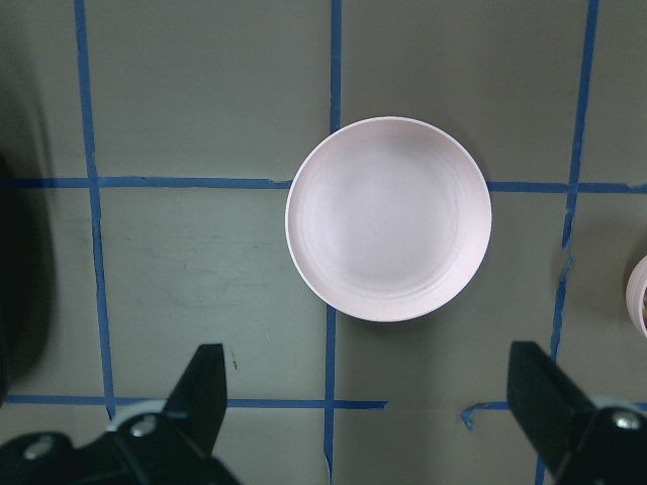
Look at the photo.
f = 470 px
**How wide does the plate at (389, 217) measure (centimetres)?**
19.5cm

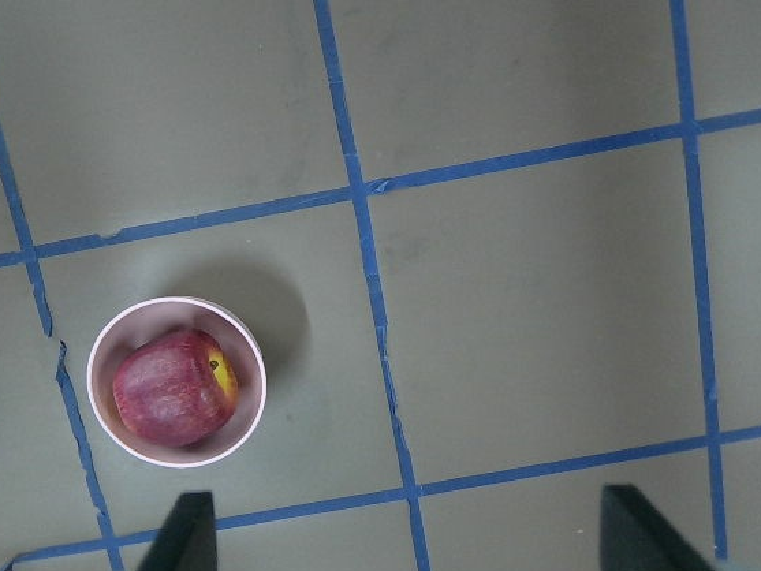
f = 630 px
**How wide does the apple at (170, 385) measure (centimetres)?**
8.1cm

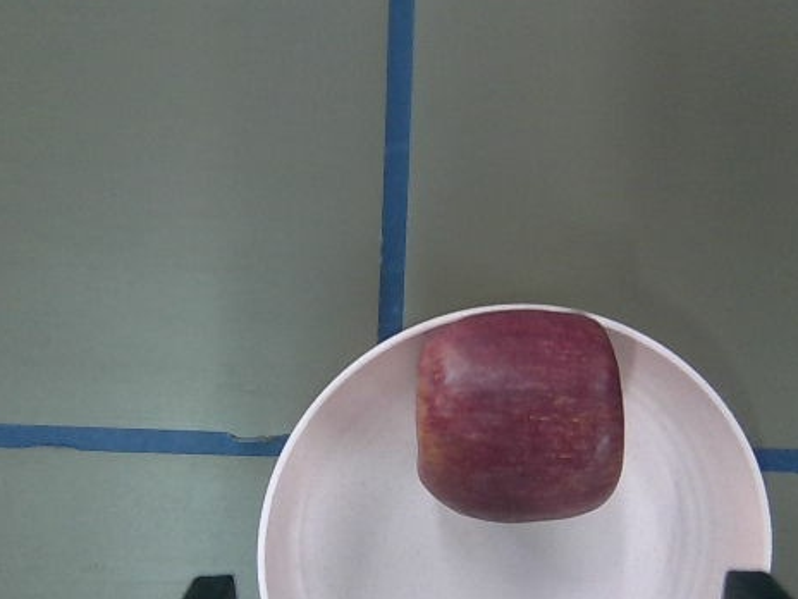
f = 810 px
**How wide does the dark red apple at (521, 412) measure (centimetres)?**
6.4cm

